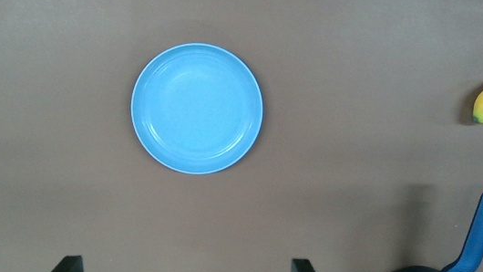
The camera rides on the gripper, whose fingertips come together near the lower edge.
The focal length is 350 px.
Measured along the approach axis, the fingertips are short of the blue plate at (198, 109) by 396 millimeters.
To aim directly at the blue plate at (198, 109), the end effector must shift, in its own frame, up.
